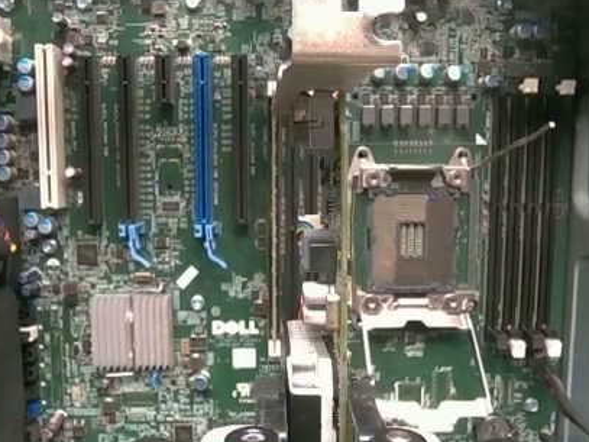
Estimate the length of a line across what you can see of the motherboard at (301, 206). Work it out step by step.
Physical span ≈ 30.5 cm
Endpoints: (21, 223), (567, 190)
Apparent span = √((567 - 21)² + (223 - 190)²) = 547 px
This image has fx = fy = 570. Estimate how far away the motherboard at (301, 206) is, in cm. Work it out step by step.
Depth = focal length × physical span / apparent span = 570 × 30.5 / 547 = 31.8 cm
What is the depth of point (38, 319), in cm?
32.2
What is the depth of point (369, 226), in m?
0.32
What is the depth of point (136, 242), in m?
0.31
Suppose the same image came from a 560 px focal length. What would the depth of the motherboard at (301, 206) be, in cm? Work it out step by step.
Depth = focal length × physical span / apparent span = 560 × 30.5 / 547 = 31.2 cm
